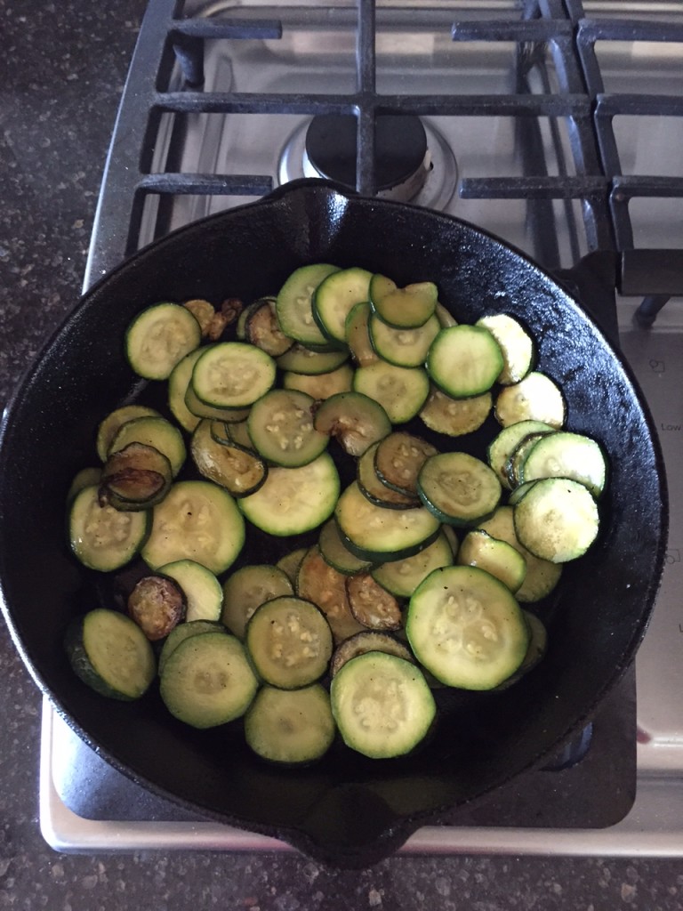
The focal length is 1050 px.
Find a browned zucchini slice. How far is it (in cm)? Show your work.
Pixel: (352, 421)
Edge pixels: (315, 411), (389, 431)
Size in the image = sqrt((389 - 315)^2 + (431 - 411)^2) = 77 px
Real size: about 4.3 cm
Depth = focal length * real size / size in the image = 1050 * 4.3 / 77 = 58.6 cm
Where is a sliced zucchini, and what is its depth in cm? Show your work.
Pixel: (466, 628)
Edge pixels: (425, 578), (507, 677)
Size in the image = sqrt((507 - 425)^2 + (677 - 578)^2) = 129 px
Real size: about 6.6 cm
Depth = focal length * real size / size in the image = 1050 * 6.6 / 129 = 53.7 cm
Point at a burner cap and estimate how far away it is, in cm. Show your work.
Pixel: (388, 148)
Edge pixels: (306, 146), (426, 149)
Size in the image = sqrt((426 - 306)^2 + (149 - 146)^2) = 120 px
Real size: about 6.9 cm
Depth = focal length * real size / size in the image = 1050 * 6.9 / 120 = 60.4 cm
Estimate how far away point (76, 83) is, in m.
0.70
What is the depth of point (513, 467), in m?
0.59
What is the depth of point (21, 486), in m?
0.53
